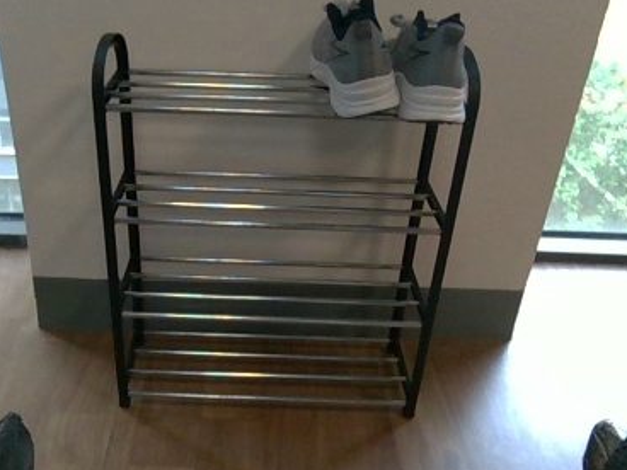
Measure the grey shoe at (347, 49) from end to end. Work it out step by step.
Real size: about 13.4 cm
Opposite edges: (338, 5), (362, 115)
Apparent size = sqrt((362 - 338)^2 + (115 - 5)^2) = 113 px
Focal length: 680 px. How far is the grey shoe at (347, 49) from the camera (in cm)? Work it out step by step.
Distance from the camera = focal length * real size / apparent size = 680 * 13.4 / 113 = 80.6 cm
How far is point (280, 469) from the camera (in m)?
0.979
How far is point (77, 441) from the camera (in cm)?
102.6
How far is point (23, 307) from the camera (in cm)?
134.0
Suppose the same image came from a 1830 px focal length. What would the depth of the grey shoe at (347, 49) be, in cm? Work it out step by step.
Distance from the camera = focal length * real size / apparent size = 1830 * 13.4 / 113 = 217.0 cm
